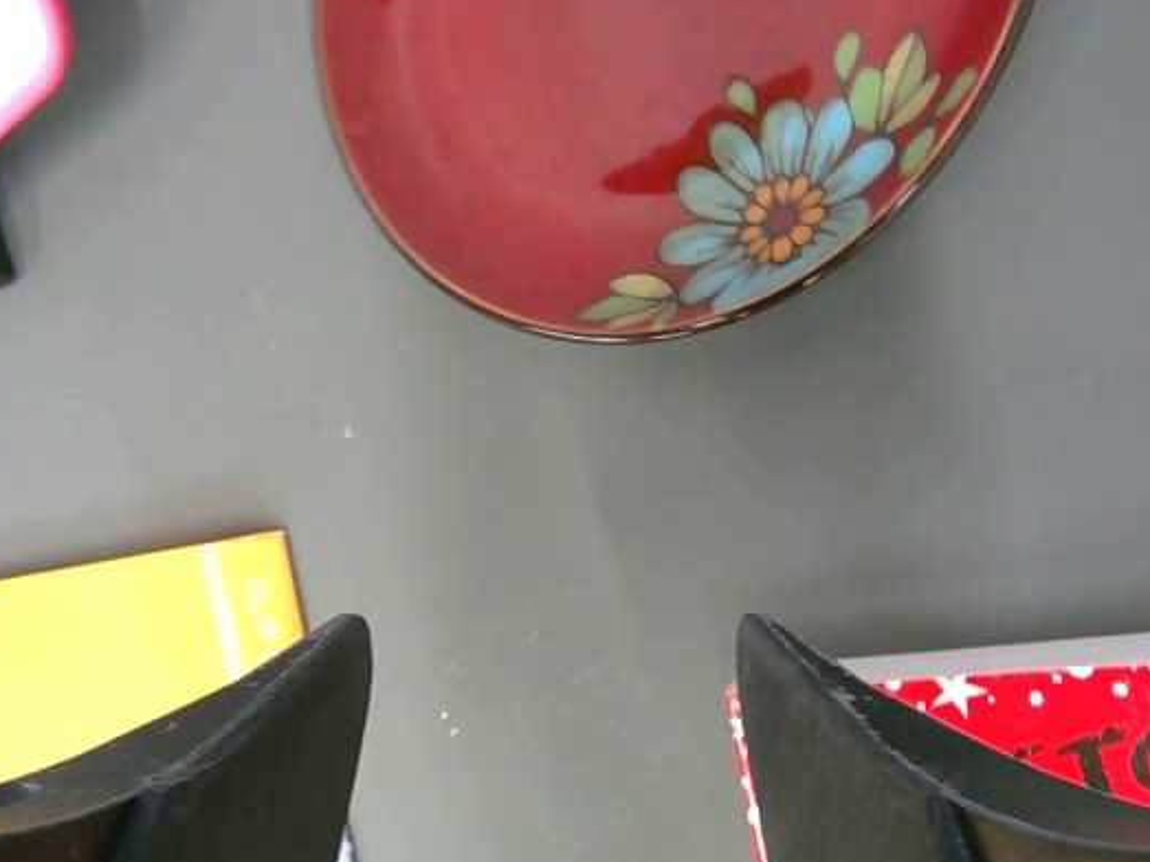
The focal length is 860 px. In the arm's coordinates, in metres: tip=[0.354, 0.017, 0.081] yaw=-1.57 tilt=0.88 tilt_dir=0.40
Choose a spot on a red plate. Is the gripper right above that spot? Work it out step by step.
Red plate: at (605, 157)
Where the gripper would land: (668, 579)
Gap right in the image ≈ -0.011 m
Gap up in the image ≈ 0.096 m
Image right, in the arm's axes = (cos(yaw), sin(yaw)) = (cos(-1.57), sin(-1.57)) = (0.001, -1.000)
Image up, in the arm's axes = (-sin(yaw), cos(yaw)) = (1.000, 0.001)
Move = gap right · image right + gap up · image up = -0.011 · (0.001, -1.000) + 0.096 · (1.000, 0.001) = (0.096, 0.011) m
Target = tip + move = (0.354, 0.017) + (0.096, 0.011) = (0.450, 0.028) m
Distance to move = √(0.096² + 0.011²) = 0.097 m
Lined up (within 0.02 m)? 0.097 ≥ 0.02, so no
